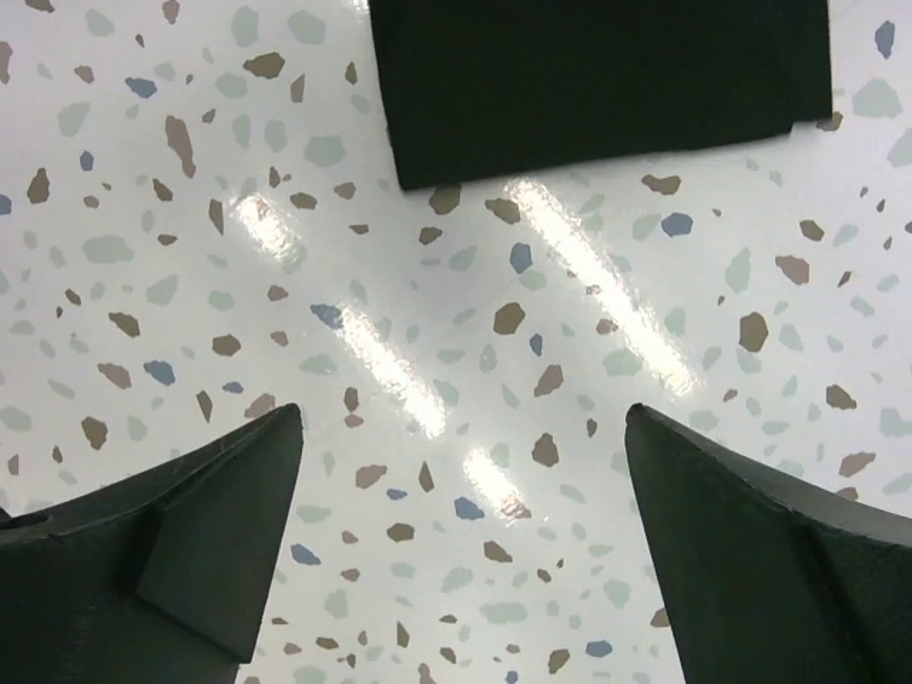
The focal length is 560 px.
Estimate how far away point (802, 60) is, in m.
0.262
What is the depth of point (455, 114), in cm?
27.4
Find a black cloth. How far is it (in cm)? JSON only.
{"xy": [499, 86], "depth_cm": 27.1}
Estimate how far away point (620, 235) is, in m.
0.288
